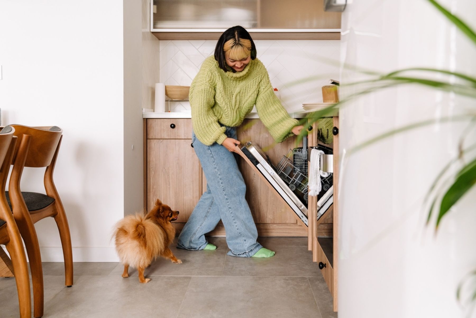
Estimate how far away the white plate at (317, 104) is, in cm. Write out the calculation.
Edges: (302, 104), (333, 103)
Actual size ≈ 15.2 cm
Apparent size = √((333 − 302)² + (104 − 103)²) = 31 px
Focal length ≈ 390 px
Depth = focal length × actual size ÷ apparent size = 390 × 15.2 ÷ 31 = 191.2 cm
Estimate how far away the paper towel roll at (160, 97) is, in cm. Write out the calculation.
Edges: (160, 82), (159, 112)
Actual size ≈ 23.5 cm
Apparent size = √((160 − 159)² + (112 − 82)²) = 30 px
Depth = focal length × actual size ÷ apparent size = 390 × 23.5 ÷ 30 = 305.5 cm
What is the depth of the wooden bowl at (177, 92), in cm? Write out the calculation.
Edges: (165, 92), (189, 93)
Actual size ≈ 19.5 cm
Apparent size = √((189 − 165)² + (93 − 92)²) = 24 px
Depth = focal length × actual size ÷ apparent size = 390 × 19.5 ÷ 24 = 316.9 cm
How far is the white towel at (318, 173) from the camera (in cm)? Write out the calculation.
Edges: (319, 149), (316, 195)
Actual size ≈ 20.7 cm
Apparent size = √((319 − 316)² + (195 − 149)²) = 46 px
Depth = focal length × actual size ÷ apparent size = 390 × 20.7 ÷ 46 = 175.5 cm
